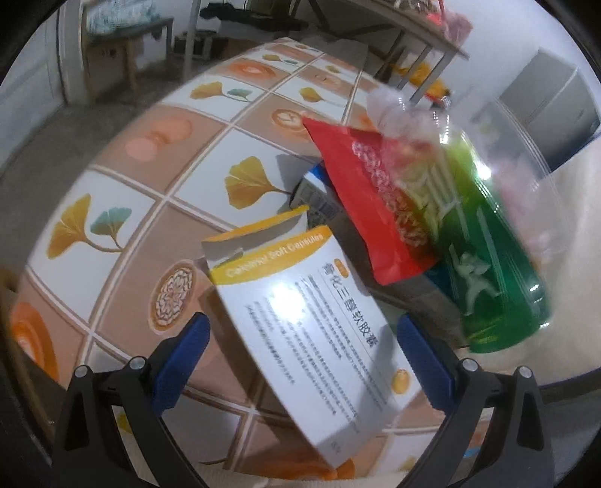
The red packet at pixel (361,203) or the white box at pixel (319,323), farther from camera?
the red packet
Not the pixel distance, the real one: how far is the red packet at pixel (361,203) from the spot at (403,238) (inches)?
Estimated: 1.4 in.
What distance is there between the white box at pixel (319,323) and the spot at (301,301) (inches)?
Around 0.5 in, point to point.
